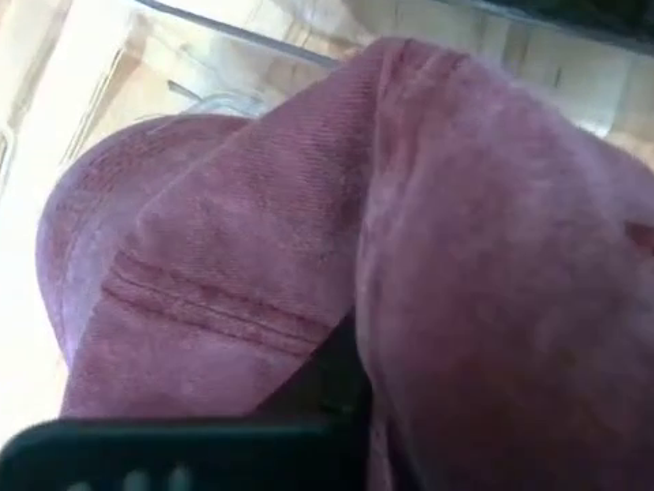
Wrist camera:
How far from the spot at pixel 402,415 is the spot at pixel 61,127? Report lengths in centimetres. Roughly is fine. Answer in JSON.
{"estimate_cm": 26}
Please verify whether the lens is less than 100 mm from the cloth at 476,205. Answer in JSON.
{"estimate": true}
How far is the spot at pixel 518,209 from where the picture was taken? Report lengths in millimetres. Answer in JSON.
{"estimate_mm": 70}
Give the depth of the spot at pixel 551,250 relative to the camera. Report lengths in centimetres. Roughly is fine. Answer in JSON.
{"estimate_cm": 7}
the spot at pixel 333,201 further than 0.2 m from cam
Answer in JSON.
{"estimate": false}
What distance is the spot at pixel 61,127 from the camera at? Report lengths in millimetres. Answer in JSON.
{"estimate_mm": 256}
